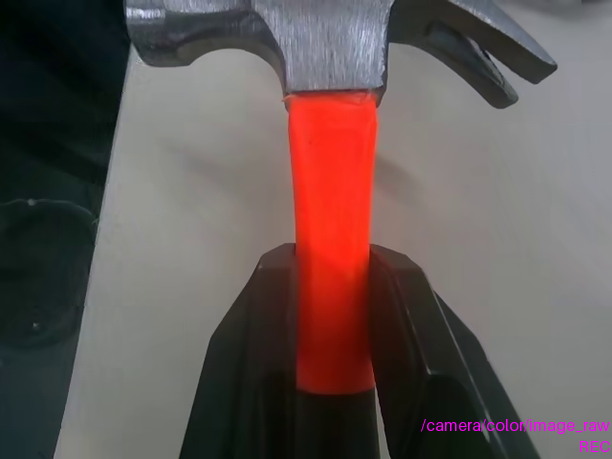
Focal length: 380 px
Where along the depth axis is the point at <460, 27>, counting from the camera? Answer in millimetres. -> Roughly 86 mm.
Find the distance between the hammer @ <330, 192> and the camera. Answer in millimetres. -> Roughly 86 mm.
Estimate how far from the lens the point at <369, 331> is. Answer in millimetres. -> Roughly 85 mm.
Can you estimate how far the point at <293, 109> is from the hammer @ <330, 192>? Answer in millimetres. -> Roughly 21 mm.
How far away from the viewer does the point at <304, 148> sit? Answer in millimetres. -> Roughly 86 mm.
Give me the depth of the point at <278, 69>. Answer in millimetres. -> Roughly 88 mm.
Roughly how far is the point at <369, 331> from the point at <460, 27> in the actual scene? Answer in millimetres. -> Roughly 73 mm.
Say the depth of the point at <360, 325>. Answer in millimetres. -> Roughly 86 mm.
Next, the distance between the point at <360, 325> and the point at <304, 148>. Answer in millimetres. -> Roughly 42 mm.
